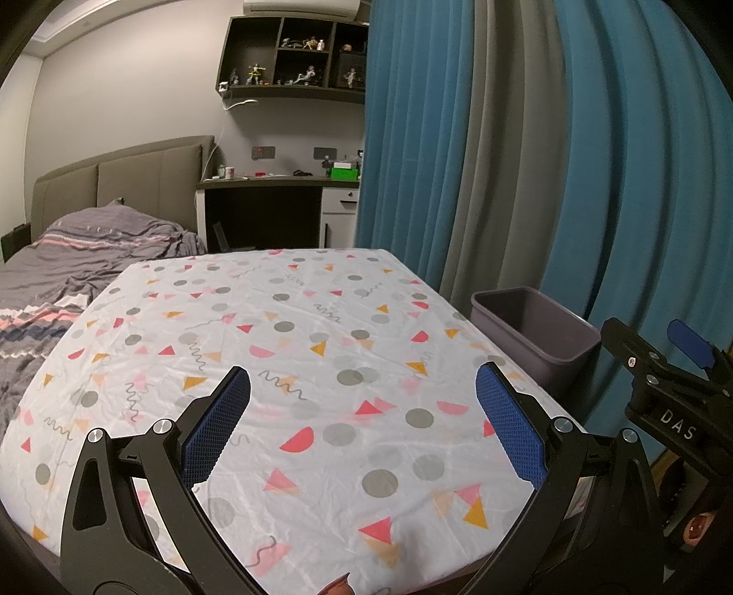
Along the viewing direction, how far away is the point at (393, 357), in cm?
38.2
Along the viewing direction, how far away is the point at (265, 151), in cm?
172.5
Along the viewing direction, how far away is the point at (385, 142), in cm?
114.4
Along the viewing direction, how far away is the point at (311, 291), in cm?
54.5
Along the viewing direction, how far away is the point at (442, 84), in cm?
69.1
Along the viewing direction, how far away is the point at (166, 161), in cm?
130.8
